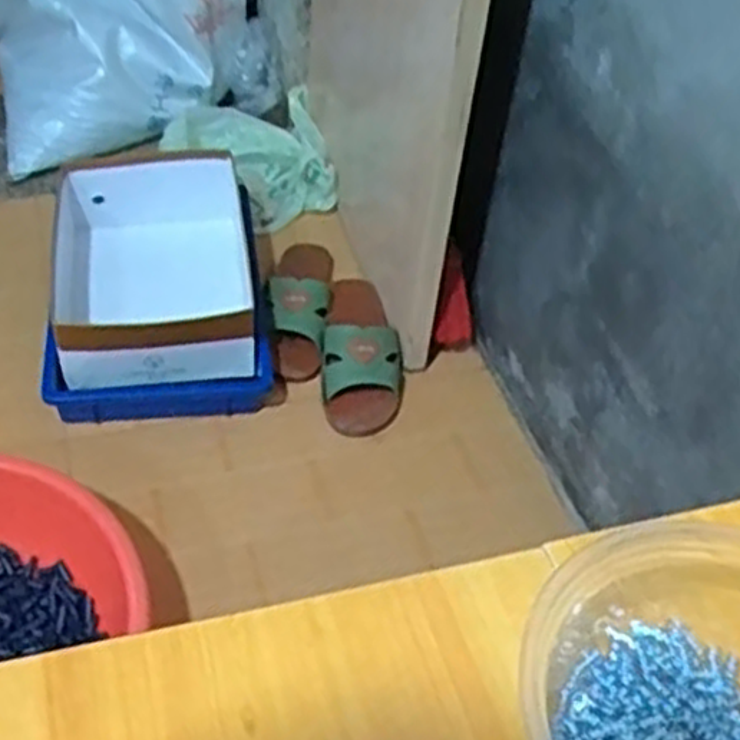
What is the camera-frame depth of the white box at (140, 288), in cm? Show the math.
Opposite edges: (156, 158), (154, 385)
Physical size across the view ≈ 27.4 cm
Size in the image = sqrt((156 - 154)^2 + (385 - 158)^2) = 227 px
Focal length ≈ 980 px
Distance = focal length * physical size / size in the image = 980 * 27.4 / 227 = 118.3 cm
